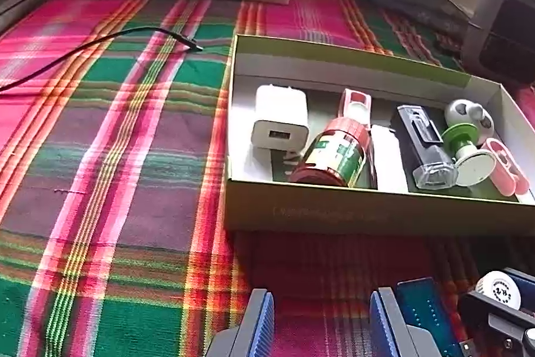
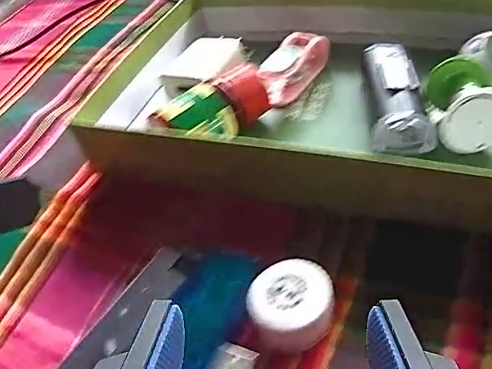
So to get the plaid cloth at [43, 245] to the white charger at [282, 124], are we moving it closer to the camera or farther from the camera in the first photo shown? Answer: Farther.
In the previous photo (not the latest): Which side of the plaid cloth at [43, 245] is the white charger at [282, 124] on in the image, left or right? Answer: Right.
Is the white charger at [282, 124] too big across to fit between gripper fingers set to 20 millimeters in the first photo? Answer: Yes.
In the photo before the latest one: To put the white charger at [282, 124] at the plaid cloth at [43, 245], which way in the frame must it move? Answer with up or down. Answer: Down.
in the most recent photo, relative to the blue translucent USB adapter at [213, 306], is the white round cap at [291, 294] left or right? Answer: Right.
